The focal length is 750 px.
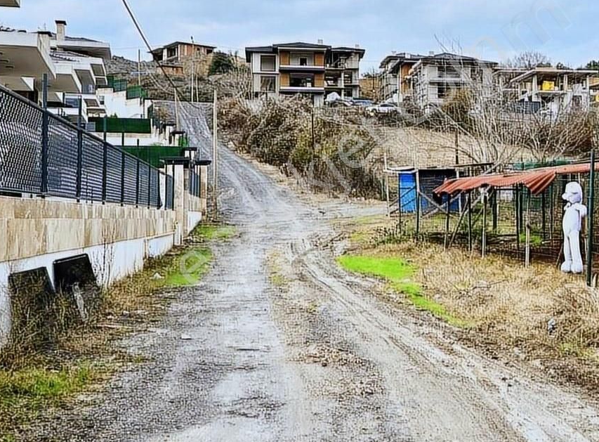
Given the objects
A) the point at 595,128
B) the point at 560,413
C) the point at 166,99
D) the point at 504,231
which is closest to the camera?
the point at 560,413

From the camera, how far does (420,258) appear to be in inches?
721

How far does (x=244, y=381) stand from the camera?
6855 mm

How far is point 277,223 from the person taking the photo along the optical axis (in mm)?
32103

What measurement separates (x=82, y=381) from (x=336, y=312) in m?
5.04

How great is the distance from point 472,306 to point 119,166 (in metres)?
7.35

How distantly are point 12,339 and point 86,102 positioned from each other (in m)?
32.7

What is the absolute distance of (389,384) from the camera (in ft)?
22.1

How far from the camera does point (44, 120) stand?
912cm

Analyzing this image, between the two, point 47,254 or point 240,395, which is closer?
point 240,395

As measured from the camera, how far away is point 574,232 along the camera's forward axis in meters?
12.6

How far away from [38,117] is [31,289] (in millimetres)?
2202

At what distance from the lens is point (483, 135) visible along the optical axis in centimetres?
3125

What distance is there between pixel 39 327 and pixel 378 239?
54.6 feet

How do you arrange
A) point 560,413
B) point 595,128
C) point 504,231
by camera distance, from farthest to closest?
point 595,128
point 504,231
point 560,413

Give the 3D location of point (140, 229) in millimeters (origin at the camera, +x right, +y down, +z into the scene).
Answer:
(-3356, 161, 16250)

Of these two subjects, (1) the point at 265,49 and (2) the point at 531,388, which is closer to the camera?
(2) the point at 531,388

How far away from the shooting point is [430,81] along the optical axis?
4439 centimetres

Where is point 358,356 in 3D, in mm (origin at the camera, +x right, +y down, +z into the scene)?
(627, 1414, 7926)

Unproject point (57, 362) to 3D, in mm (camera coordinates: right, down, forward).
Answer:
(-2273, 1321, 7344)

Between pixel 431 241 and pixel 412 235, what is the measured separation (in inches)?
55.8

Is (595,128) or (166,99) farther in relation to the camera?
(166,99)

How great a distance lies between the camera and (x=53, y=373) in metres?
6.83
